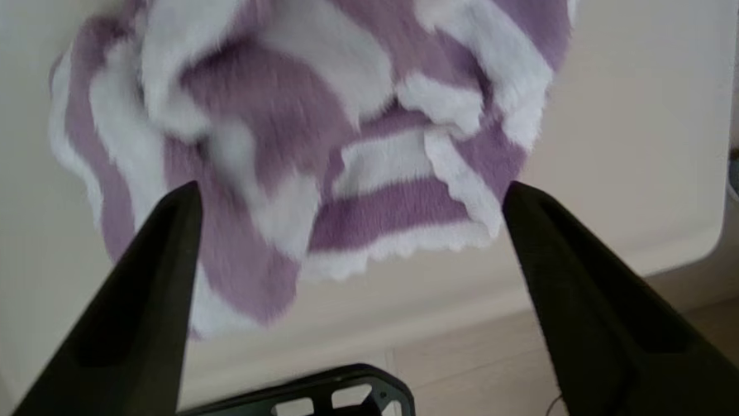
relative depth the point at (727, 69) wrt the point at (398, 48) (cm)	12.0
distance from camera to the point at (188, 133) (cm)	13.9
measured depth of the point at (587, 91) (cm)	26.3
camera range to the point at (541, 66) (cm)	22.0
closer to camera (the point at (433, 93) vs the point at (236, 237))	point at (236, 237)
Euclidean distance the point at (541, 66) to the point at (727, 69) (cm)	12.1
